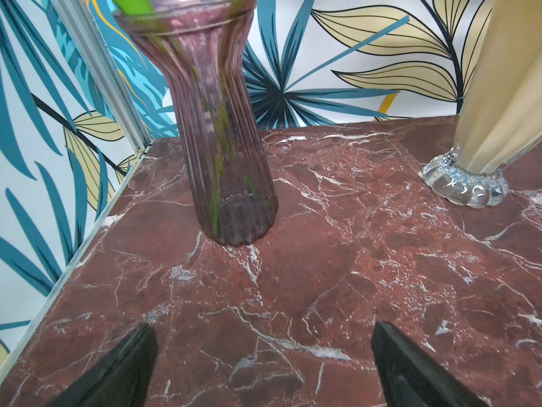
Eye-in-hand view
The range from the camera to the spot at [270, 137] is 437mm.
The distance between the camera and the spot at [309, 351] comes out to 202mm.
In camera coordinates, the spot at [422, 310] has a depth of 218mm.
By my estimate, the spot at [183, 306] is 235mm from the camera.
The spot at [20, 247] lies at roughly 274mm from the camera.
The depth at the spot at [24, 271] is 277mm.
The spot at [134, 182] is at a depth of 376mm.
